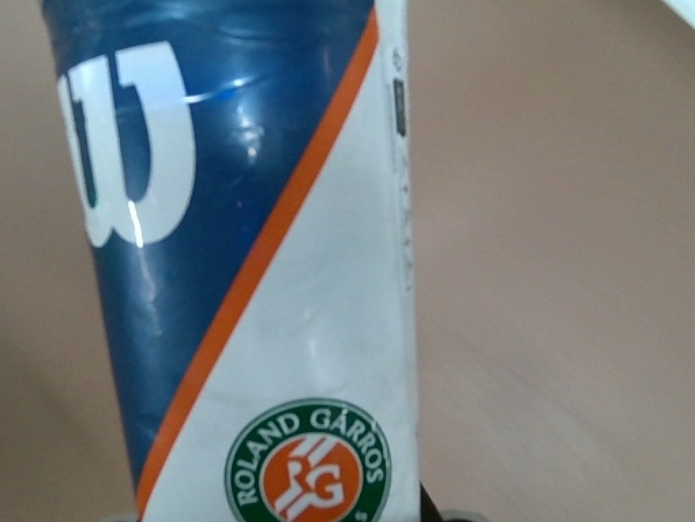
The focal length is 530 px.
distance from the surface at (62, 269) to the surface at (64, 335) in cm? around 4.4 cm
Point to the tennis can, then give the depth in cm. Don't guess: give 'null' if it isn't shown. (252, 300), 8.7 cm
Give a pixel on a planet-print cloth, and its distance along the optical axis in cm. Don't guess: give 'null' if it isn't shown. null
